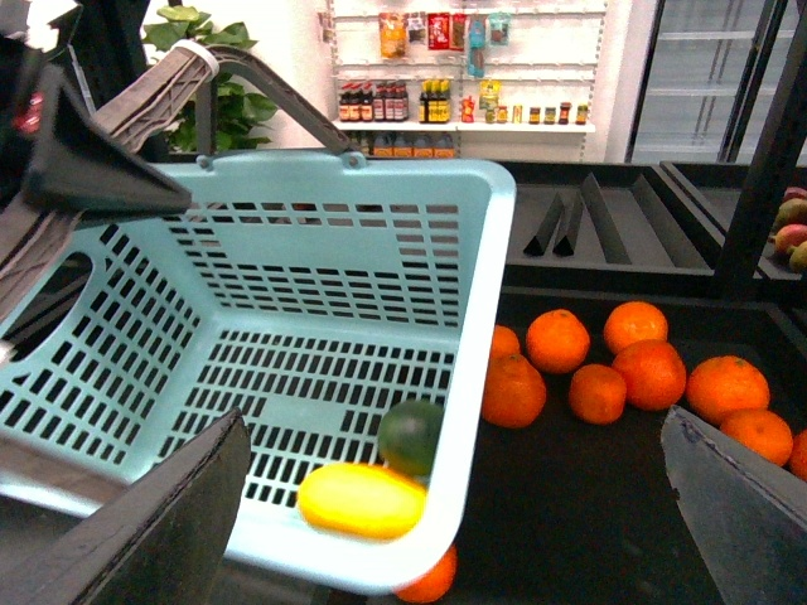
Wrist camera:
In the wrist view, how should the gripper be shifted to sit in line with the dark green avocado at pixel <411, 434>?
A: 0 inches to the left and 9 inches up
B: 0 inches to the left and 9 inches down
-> B: 0 inches to the left and 9 inches down
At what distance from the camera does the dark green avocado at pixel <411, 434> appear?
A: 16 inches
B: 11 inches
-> A: 16 inches
